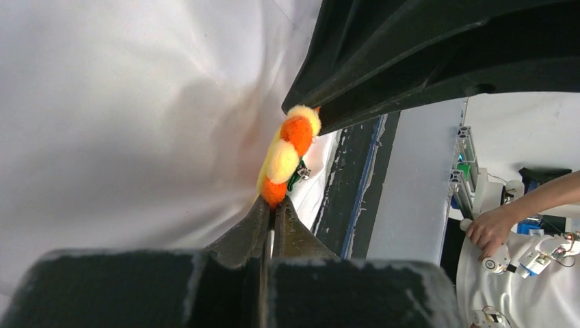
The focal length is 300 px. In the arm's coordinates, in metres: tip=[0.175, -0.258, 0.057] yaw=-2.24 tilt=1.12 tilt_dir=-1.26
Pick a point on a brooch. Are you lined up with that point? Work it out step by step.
Brooch: pixel (286, 150)
Where the gripper would land if lowered vertically: (223, 192)
Gap right in the picture ≈ -0.017 m (as if seen from straight overhead; perspective puts the point's pixel right of the landing spot)
Gap up in the picture ≈ 0.025 m
Picture right, in the arm's axes = (cos(yaw), sin(yaw)) = (cos(-2.24), sin(-2.24)) = (-0.620, -0.784)
Picture up, in the arm's axes = (-sin(yaw), cos(yaw)) = (0.784, -0.620)
Move = gap right × picture right + gap up × picture up = -0.017 × (-0.620, -0.784) + 0.025 × (0.784, -0.620) = (0.030, -0.002) m
Goal = tip + move = (0.175, -0.258) + (0.030, -0.002) = (0.205, -0.260) m
Distance to move = √(0.030² + (-0.002)²) = 0.030 m
Lined up (within 0.02 m)? 0.030 ≥ 0.02, so no
